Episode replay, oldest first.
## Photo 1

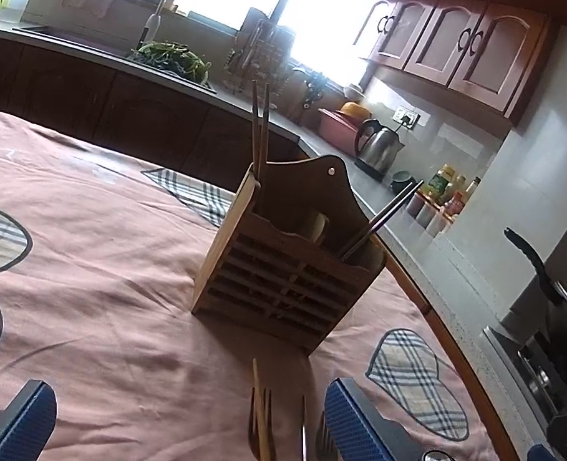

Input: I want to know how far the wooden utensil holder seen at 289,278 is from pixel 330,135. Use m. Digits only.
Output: 1.56
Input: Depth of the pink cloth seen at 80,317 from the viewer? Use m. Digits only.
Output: 0.26
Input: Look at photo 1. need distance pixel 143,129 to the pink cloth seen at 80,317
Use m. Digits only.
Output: 1.16
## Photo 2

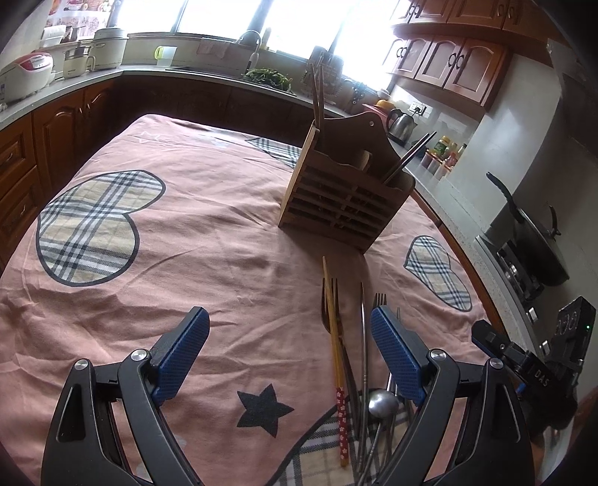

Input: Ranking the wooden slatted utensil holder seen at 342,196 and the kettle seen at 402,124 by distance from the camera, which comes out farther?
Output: kettle
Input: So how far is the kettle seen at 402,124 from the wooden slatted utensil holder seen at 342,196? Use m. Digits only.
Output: 1.38
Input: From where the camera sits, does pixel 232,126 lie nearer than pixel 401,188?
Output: no
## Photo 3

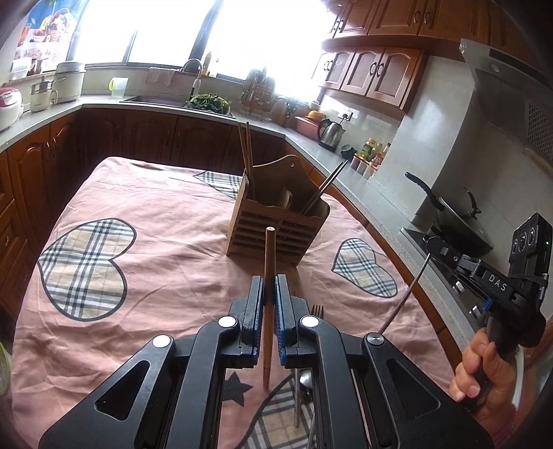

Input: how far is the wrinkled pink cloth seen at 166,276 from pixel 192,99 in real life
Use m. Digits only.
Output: 1.45
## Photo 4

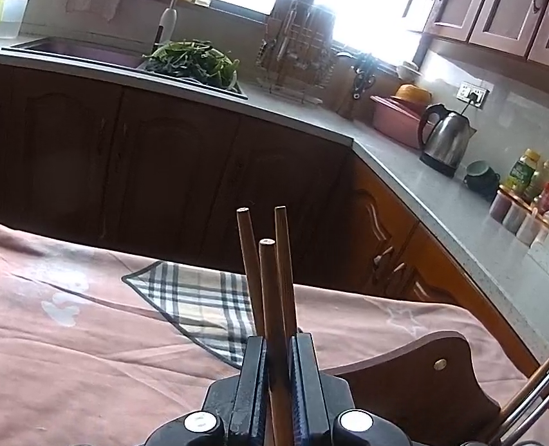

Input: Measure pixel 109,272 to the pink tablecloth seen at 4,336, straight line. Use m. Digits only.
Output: 0.14
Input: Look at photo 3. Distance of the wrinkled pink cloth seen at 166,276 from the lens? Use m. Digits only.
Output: 0.28
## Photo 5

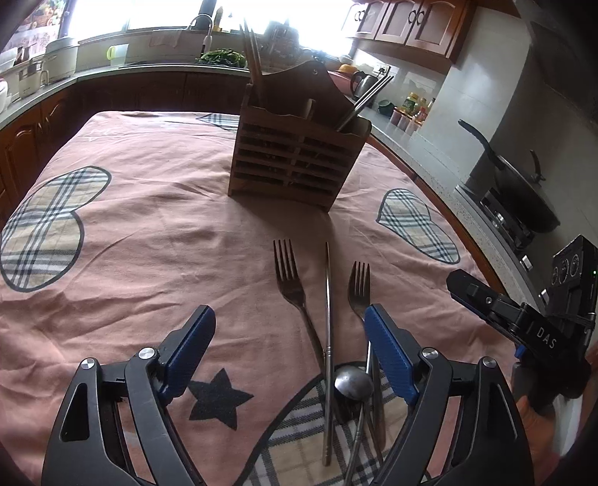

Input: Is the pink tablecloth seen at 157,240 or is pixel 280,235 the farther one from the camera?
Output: pixel 280,235
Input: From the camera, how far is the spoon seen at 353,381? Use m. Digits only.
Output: 0.16
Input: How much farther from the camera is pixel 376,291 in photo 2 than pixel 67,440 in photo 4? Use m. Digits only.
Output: 0.07
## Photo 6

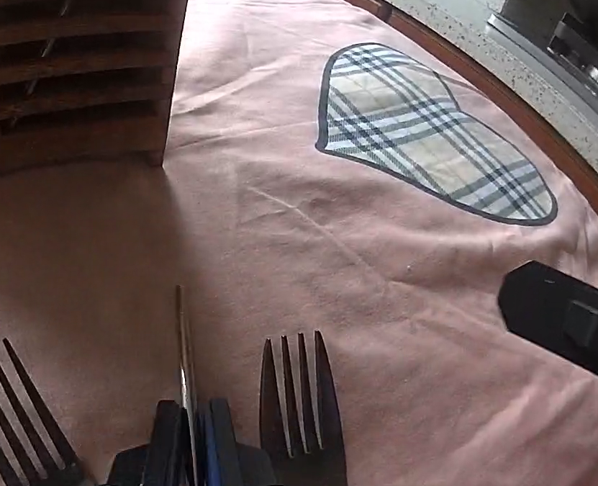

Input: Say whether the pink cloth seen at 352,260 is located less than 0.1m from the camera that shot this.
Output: no
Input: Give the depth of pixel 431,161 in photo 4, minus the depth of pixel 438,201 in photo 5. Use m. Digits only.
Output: 0.84
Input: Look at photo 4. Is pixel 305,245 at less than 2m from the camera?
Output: yes
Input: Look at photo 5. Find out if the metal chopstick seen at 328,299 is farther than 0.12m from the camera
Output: yes
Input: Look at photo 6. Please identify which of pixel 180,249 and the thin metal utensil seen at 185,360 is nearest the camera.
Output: thin metal utensil seen at 185,360
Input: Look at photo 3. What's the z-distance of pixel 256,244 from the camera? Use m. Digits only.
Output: 0.37
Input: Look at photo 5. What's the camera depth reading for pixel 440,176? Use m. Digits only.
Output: 0.54
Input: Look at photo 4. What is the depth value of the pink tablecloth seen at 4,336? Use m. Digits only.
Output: 0.26
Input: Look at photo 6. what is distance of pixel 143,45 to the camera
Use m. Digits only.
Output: 0.14
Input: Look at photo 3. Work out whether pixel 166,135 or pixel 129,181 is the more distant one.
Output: pixel 166,135
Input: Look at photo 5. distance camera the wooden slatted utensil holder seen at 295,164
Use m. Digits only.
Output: 0.26
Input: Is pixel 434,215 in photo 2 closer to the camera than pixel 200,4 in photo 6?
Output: no
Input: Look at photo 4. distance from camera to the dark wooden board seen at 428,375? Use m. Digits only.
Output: 0.16
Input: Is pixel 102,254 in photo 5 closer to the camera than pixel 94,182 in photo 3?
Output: yes
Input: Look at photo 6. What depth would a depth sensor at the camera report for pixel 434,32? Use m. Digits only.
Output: 0.45
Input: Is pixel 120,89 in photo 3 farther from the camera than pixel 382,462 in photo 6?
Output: yes
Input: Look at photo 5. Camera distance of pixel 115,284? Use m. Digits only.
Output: 0.15
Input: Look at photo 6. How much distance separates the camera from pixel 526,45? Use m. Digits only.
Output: 0.44
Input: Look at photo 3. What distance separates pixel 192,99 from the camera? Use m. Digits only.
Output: 1.27
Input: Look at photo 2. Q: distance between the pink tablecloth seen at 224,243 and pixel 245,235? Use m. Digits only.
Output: 0.03
